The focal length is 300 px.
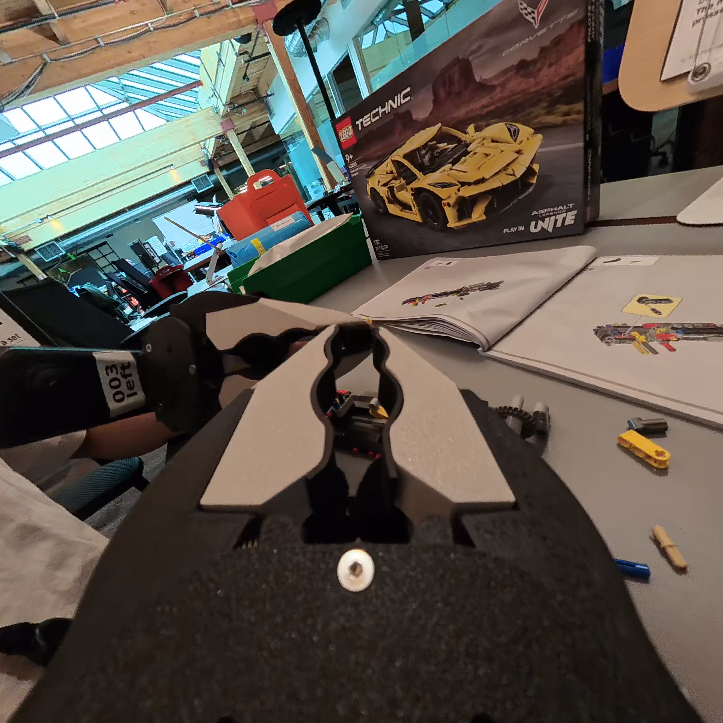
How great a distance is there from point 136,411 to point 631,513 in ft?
0.947

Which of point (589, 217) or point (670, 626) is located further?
point (589, 217)

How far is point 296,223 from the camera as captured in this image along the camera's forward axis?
1.307 meters

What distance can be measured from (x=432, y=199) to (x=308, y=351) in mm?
496

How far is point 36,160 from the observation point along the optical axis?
15.255 ft

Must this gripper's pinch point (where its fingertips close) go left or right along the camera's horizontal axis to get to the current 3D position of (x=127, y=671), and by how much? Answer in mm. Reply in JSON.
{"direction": "left", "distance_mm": 30}

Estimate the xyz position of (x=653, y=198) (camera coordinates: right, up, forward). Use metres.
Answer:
(0.390, 0.218, 0.405)

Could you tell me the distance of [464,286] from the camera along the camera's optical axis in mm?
399

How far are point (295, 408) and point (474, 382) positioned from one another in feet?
0.698

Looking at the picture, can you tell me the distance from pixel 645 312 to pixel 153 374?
375mm

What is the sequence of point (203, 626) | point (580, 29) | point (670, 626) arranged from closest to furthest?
point (203, 626) < point (670, 626) < point (580, 29)

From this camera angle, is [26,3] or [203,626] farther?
[26,3]

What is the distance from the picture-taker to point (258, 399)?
0.299 feet

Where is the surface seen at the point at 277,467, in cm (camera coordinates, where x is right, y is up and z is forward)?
(-2.0, -2.5, 7.1)

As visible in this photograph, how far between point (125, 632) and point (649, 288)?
376mm

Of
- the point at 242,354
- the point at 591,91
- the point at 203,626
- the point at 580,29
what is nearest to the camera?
the point at 203,626

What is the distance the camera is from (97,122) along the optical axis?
480.3 centimetres

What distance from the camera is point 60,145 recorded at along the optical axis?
4.723m

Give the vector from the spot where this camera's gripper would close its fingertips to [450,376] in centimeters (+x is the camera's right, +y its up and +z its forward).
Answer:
(8.4, -2.9, 13.1)

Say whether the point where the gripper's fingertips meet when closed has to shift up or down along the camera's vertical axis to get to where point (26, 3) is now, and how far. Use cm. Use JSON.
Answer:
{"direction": "up", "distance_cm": 355.4}

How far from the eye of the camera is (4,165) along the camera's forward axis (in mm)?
4504

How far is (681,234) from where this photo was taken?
0.317 m

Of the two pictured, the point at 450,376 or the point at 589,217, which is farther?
the point at 589,217

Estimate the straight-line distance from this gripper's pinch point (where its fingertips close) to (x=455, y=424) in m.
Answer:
0.082

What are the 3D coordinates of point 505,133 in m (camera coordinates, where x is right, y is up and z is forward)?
(0.185, 0.292, 0.389)

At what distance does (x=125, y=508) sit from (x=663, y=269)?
6.488 ft

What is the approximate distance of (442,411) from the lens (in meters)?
0.087
